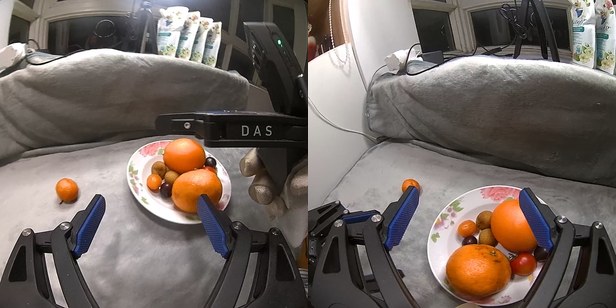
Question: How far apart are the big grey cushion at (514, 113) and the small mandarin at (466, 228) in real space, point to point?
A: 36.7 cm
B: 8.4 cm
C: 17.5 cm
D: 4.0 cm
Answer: C

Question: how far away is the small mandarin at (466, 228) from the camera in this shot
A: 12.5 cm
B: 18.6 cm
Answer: B

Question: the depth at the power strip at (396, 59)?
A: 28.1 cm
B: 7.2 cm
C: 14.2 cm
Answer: A

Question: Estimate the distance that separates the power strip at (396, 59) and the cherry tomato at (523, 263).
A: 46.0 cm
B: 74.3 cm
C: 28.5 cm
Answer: A

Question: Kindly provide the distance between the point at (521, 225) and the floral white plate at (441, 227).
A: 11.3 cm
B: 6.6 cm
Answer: A

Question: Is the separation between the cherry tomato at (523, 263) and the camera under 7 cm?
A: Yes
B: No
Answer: B

